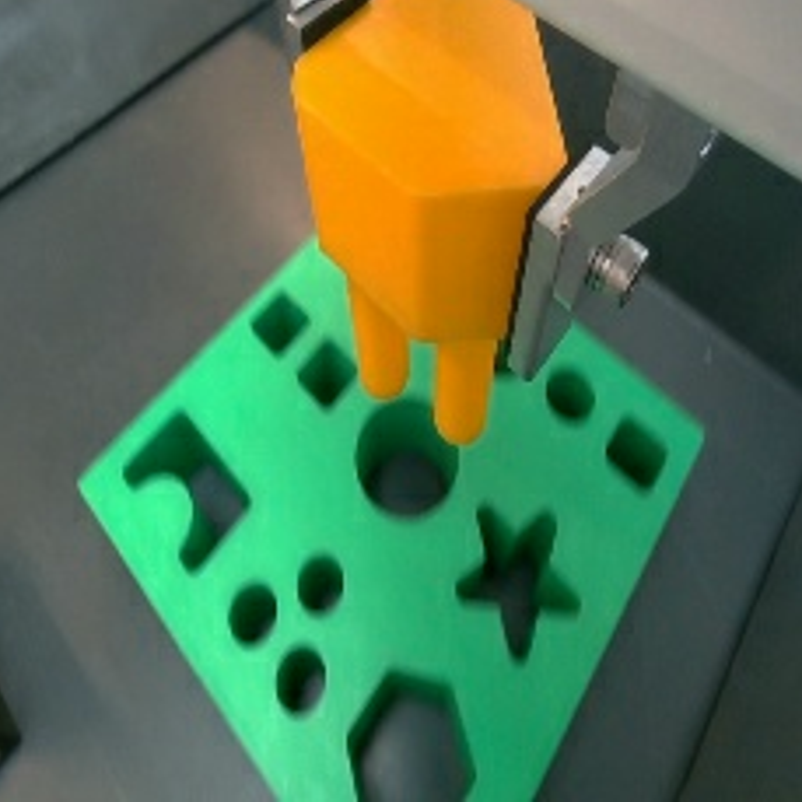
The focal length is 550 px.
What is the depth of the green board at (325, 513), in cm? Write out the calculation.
Actual size: about 24.2 cm
Opposite edges: (136, 424), (604, 646)
Size in pixels = sqrt((604 - 136)^2 + (646 - 424)^2) = 518 px
Depth = focal length * actual size / size in pixels = 550 * 24.2 / 518 = 25.7 cm
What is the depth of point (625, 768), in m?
0.261
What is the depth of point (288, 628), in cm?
24.1
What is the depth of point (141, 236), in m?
0.405
